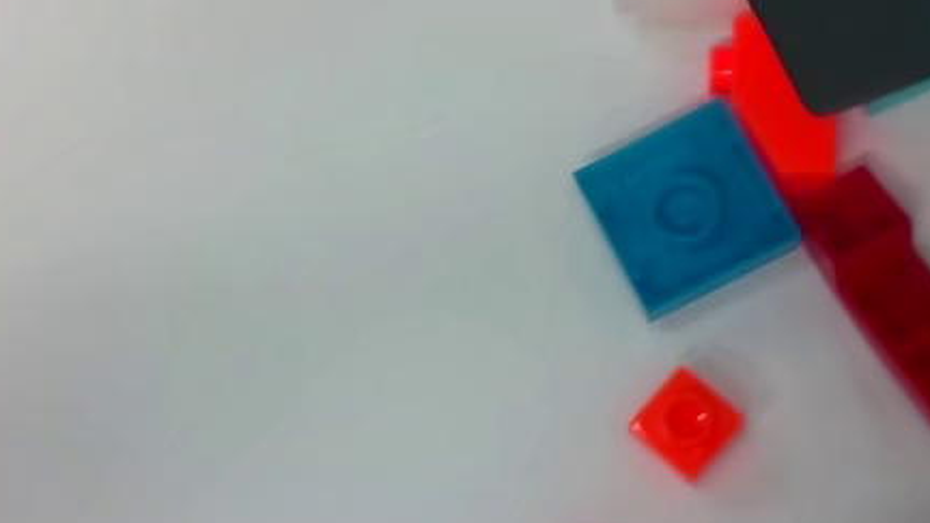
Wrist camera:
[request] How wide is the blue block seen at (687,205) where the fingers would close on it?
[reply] 3.2 centimeters.
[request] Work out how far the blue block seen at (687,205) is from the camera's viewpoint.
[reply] 24.8 centimeters.
